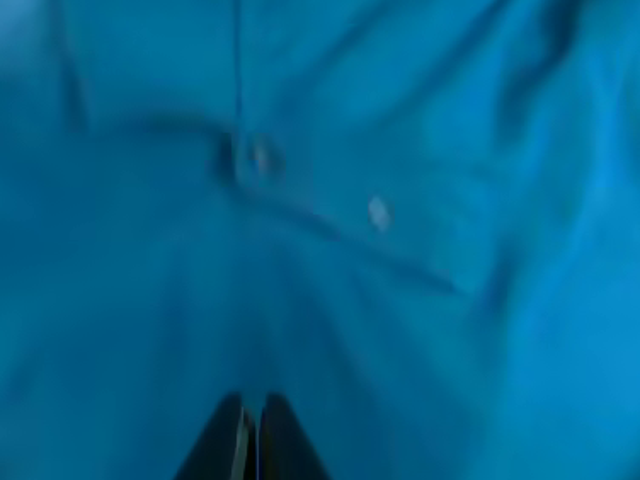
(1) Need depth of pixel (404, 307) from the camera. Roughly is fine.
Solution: About 0.25 m.
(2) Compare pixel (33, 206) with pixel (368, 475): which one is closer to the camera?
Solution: Pixel (33, 206) is closer.
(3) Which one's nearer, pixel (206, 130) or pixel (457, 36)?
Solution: Should be pixel (206, 130).
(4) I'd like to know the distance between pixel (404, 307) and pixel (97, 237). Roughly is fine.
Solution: Around 0.14 m, point to point.
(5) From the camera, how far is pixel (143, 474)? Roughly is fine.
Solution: 0.19 m, roughly.
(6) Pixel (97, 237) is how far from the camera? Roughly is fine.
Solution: Maybe 0.19 m.
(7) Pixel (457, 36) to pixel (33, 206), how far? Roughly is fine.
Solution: Best guess: 0.22 m.
